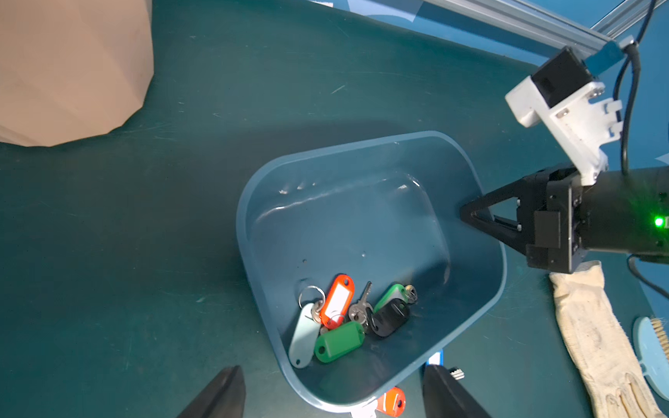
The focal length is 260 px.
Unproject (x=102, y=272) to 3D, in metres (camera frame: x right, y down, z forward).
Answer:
(-0.166, 0.042, 0.184)

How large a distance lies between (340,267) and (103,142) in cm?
22.0

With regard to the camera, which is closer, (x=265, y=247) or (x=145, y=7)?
(x=145, y=7)

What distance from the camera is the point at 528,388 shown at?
0.993ft

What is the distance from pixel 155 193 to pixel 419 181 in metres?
0.27

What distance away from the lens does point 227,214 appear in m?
0.23

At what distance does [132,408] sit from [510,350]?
0.38 meters

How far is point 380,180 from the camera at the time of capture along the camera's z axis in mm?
299

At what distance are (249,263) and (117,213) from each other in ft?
0.39

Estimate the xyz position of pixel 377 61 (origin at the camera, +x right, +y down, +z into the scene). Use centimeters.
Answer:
(5.9, -19.0, 36.1)

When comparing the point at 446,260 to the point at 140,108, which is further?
the point at 446,260

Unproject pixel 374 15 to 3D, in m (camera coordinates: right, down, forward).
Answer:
(0.062, -0.281, 0.409)

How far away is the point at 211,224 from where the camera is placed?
22.0cm

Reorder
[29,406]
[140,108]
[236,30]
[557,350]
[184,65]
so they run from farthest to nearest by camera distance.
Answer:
1. [557,350]
2. [236,30]
3. [184,65]
4. [140,108]
5. [29,406]

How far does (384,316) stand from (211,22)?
1.099ft

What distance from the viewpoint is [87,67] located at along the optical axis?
0.15 metres

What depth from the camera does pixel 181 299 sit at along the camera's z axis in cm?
19.7

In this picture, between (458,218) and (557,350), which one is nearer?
(458,218)

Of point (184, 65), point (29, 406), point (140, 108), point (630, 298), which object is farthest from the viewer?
point (630, 298)

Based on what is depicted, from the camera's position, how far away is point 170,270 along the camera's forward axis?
200mm

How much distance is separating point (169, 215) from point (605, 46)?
838mm

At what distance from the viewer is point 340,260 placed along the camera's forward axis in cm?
25.1

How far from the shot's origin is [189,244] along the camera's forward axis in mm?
210
